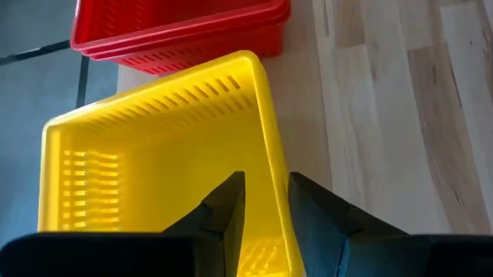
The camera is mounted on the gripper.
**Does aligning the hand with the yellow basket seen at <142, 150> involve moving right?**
no

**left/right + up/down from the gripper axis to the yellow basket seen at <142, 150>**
11.1 centimetres left, 3.4 centimetres down.

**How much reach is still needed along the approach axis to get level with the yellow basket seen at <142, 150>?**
12.3 centimetres forward.

